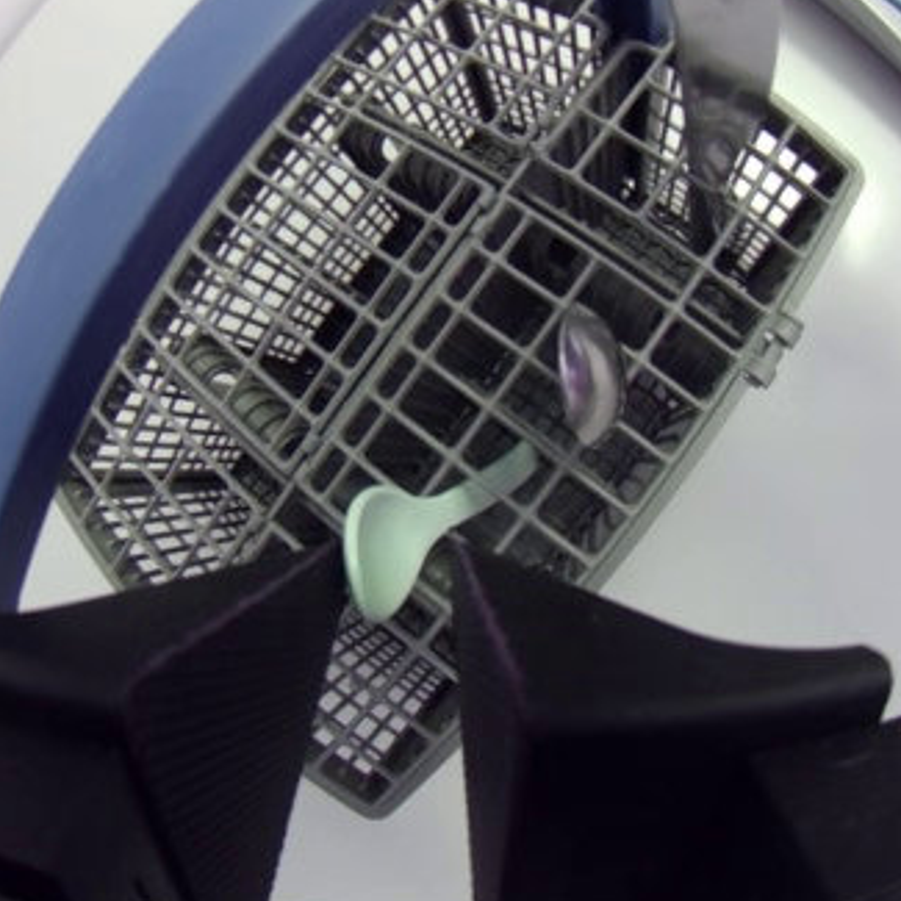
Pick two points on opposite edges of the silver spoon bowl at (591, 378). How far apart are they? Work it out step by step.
True size ~ 2.7 cm
Opposite edges: (590, 311), (590, 444)
Apparent size = 444 - 311 = 133 px
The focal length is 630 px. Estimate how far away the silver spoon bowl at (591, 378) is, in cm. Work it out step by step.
Depth = focal length * true size / apparent size = 630 * 2.7 / 133 = 12.8 cm
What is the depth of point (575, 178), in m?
0.144
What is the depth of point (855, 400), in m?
0.226
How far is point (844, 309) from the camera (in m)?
0.231
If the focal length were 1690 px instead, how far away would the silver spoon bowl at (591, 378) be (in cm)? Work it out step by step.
Depth = focal length * true size / apparent size = 1690 * 2.7 / 133 = 34.3 cm
